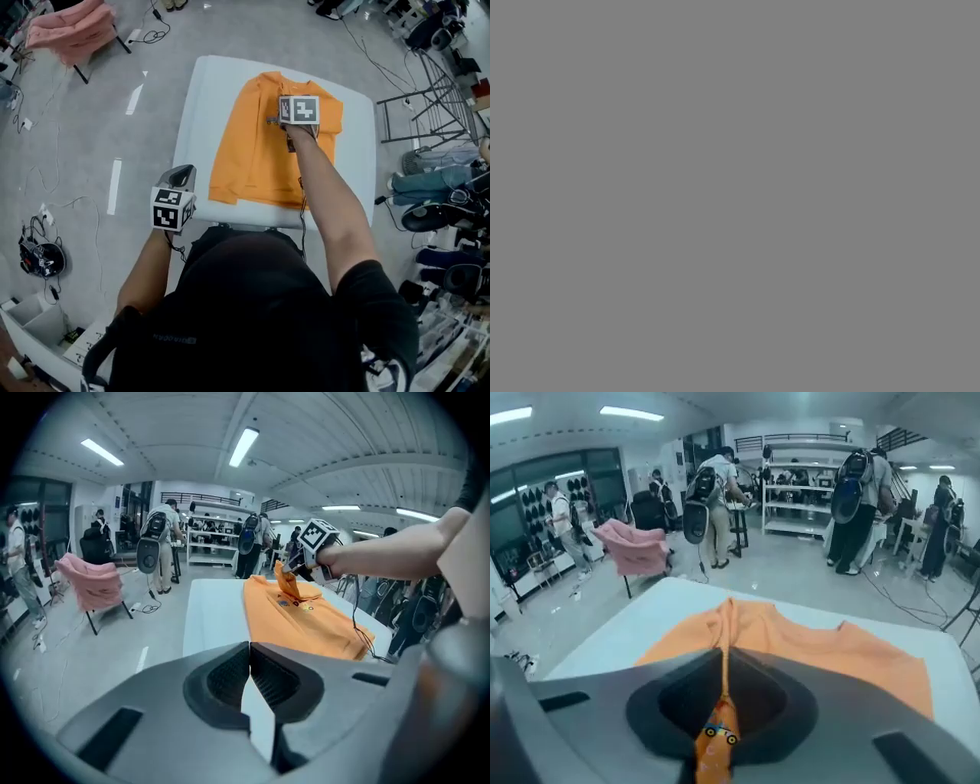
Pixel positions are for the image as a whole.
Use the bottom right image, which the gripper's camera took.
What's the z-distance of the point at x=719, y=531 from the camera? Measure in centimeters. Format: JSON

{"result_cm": 176.5}

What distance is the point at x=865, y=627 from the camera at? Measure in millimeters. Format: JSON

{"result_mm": 259}

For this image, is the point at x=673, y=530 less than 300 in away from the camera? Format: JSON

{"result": true}

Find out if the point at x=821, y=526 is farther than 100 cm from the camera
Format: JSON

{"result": true}

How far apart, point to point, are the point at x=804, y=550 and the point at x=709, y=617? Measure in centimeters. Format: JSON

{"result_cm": 255.2}

